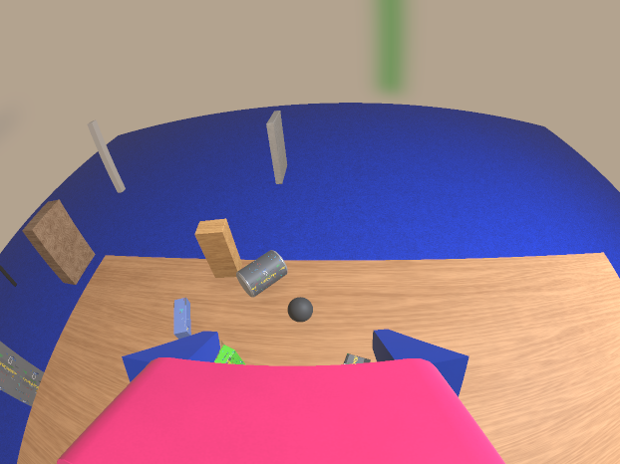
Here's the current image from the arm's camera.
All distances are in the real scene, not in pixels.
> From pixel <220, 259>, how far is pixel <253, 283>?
5 inches.
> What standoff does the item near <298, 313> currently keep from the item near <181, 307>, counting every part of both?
9 inches.
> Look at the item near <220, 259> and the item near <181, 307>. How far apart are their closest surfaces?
4 inches.
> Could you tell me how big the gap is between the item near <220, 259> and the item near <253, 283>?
1 inch.
